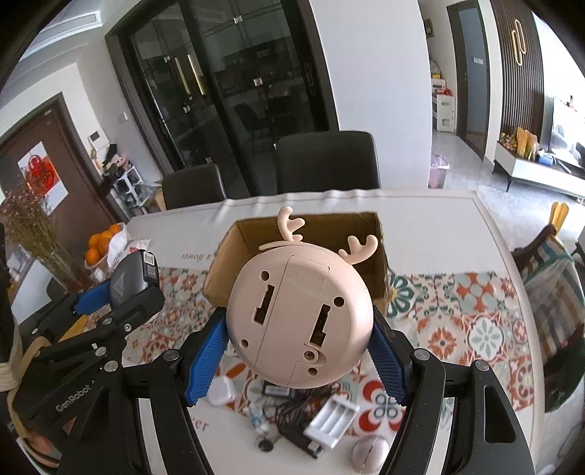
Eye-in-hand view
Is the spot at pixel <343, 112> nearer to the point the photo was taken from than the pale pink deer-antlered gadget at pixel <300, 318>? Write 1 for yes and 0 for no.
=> 0
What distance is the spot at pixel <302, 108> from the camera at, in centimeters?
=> Approximately 126.2 cm.
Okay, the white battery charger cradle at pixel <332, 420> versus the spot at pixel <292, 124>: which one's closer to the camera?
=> The white battery charger cradle at pixel <332, 420> is closer.
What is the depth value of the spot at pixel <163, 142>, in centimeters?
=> Maybe 158.0 cm.
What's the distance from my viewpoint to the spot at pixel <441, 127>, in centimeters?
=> I'd estimate 251.6 cm.
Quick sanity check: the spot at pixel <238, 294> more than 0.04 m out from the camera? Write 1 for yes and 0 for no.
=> 1
